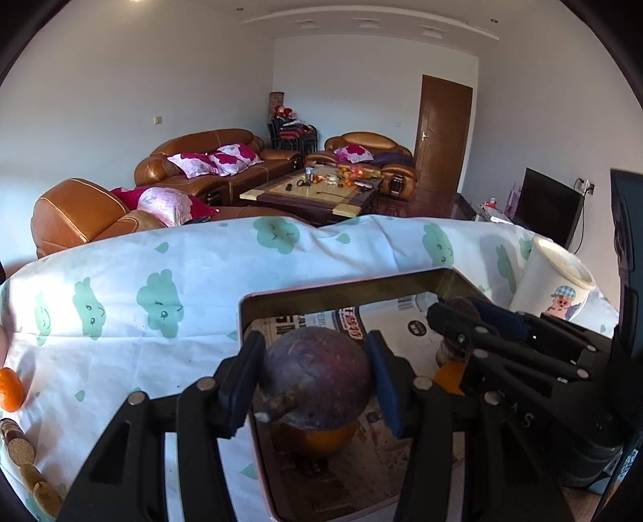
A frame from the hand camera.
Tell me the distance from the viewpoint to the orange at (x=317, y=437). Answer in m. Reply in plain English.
0.11 meters.

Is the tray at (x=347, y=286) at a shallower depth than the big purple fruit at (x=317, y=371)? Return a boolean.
false

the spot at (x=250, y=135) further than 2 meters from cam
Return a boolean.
true

